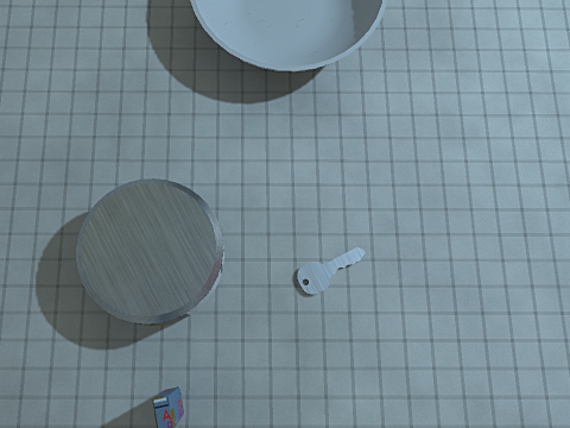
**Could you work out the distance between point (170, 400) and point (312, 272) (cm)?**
11.9

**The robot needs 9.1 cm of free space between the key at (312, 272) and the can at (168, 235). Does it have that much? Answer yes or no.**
No.

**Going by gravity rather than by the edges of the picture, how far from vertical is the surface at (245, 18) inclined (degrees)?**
90

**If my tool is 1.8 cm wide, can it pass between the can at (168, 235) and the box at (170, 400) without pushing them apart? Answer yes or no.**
Yes.

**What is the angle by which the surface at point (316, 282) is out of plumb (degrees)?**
90

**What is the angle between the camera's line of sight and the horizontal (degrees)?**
75

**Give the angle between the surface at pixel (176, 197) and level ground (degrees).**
0

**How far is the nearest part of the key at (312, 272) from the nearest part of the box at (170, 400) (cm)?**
9.5

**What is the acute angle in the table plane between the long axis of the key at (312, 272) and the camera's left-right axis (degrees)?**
29

